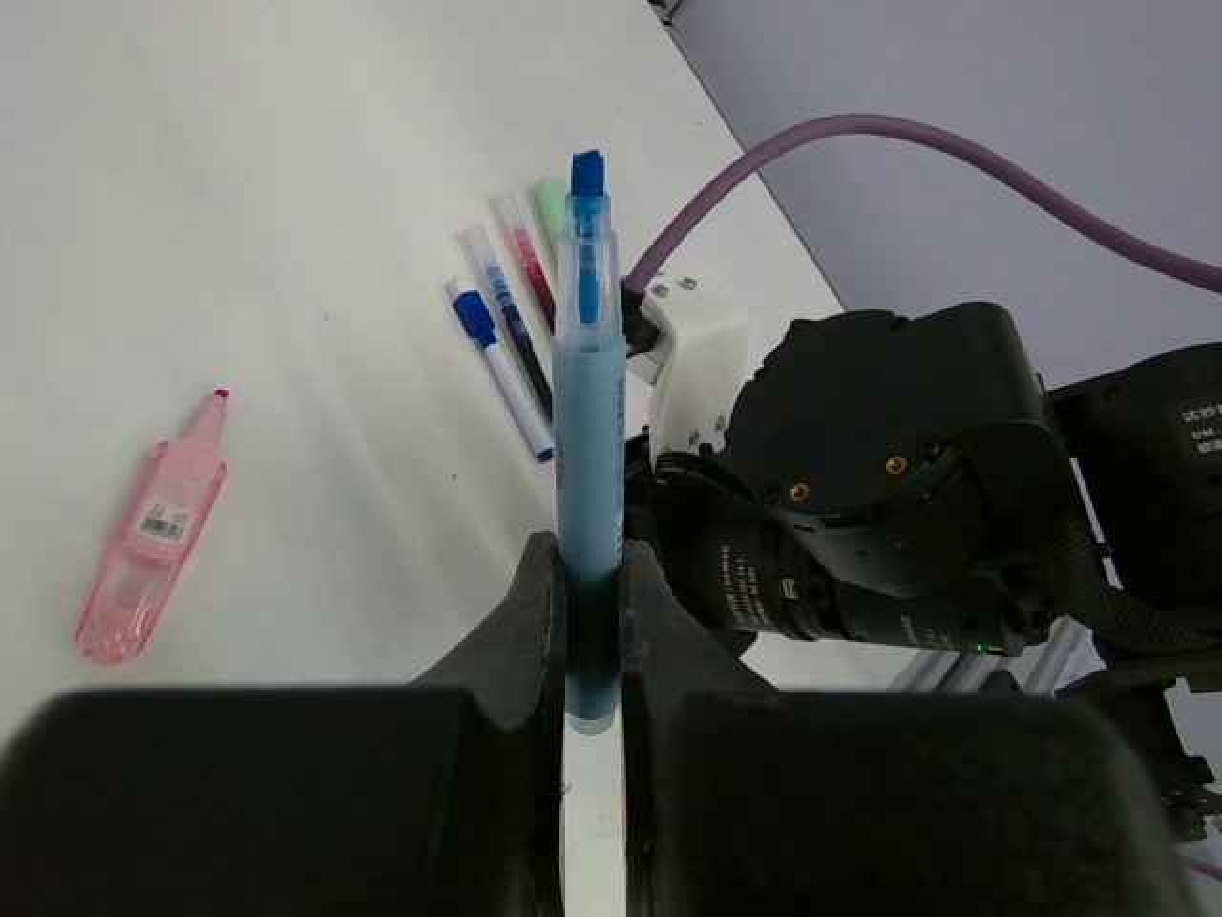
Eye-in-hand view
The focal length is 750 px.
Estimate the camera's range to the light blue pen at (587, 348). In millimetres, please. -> 103 millimetres
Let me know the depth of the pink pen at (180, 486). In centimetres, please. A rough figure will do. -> 28 centimetres
